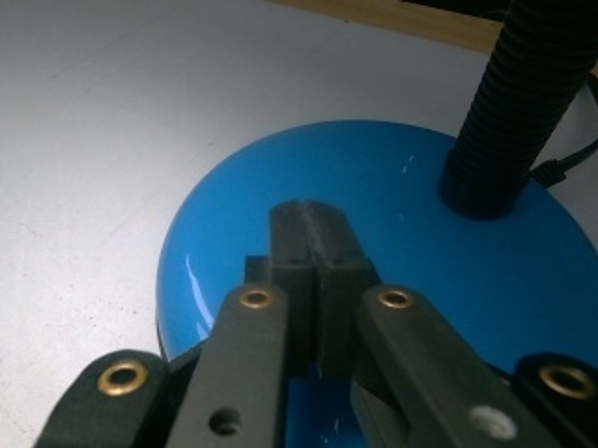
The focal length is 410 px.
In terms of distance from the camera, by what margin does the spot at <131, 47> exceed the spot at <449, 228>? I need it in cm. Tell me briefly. Close to 12.7 cm.
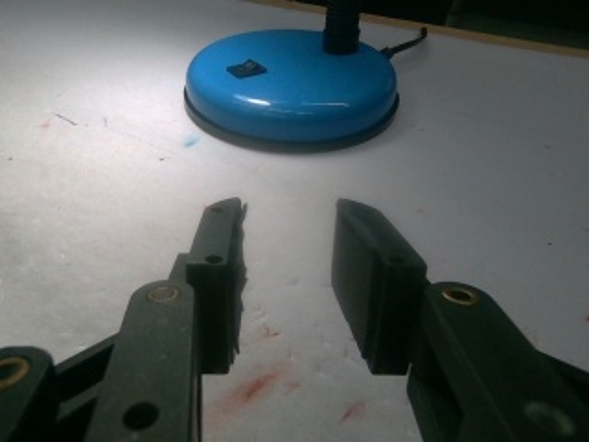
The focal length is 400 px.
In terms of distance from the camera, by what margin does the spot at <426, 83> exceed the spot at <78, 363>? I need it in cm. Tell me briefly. Close to 24.9 cm.
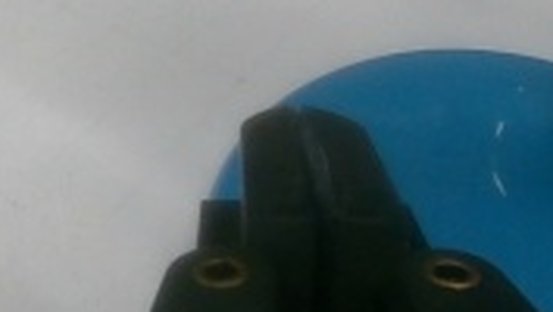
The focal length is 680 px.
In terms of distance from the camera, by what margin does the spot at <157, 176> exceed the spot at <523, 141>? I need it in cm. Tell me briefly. Close to 3.0 cm.
